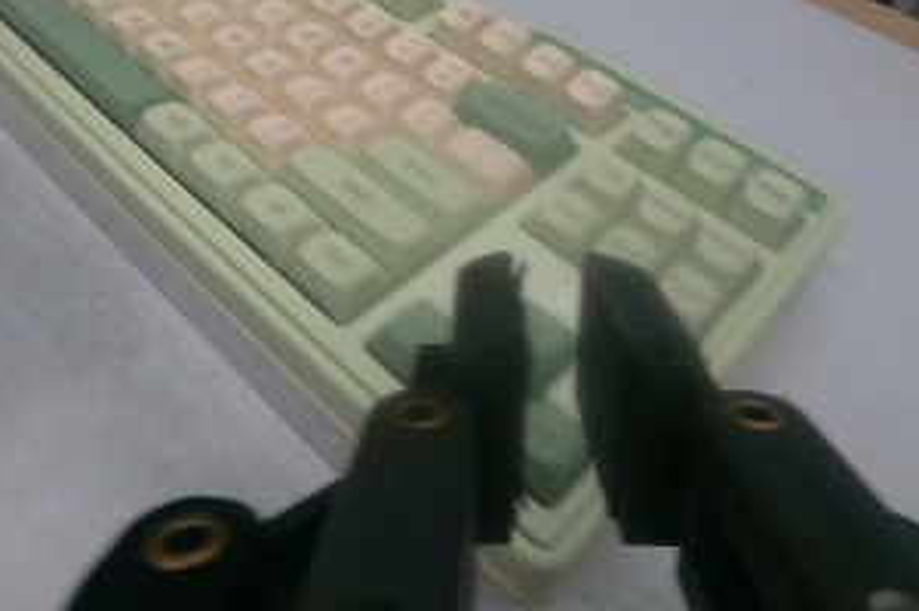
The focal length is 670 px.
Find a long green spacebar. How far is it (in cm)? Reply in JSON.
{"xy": [72, 44], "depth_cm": 20.5}
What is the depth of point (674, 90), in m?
0.289
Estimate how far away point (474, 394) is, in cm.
8.0
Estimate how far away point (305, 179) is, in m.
0.179
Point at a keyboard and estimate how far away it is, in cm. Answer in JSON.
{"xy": [348, 136], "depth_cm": 19.2}
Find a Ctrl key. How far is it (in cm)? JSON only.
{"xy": [333, 271], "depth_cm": 16.0}
